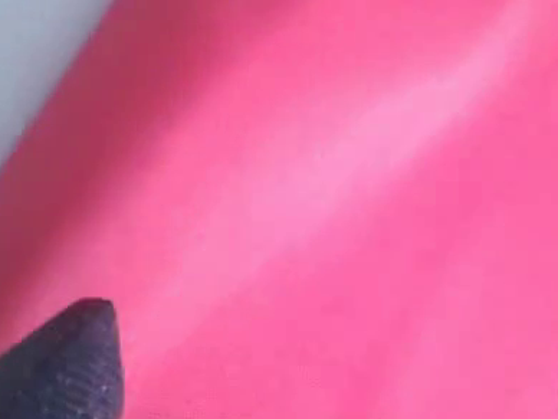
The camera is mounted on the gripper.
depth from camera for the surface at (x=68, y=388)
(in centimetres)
around 9.5 centimeters
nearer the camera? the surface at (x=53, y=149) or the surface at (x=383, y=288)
the surface at (x=53, y=149)
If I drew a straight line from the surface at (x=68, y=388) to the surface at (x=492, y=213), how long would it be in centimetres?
around 18.9 centimeters
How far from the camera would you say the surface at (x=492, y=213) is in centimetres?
around 25.2 centimeters
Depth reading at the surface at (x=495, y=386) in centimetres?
around 26.8 centimeters
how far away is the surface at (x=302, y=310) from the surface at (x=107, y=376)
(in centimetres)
around 12.5 centimeters
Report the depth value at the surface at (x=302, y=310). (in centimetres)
around 22.8 centimeters
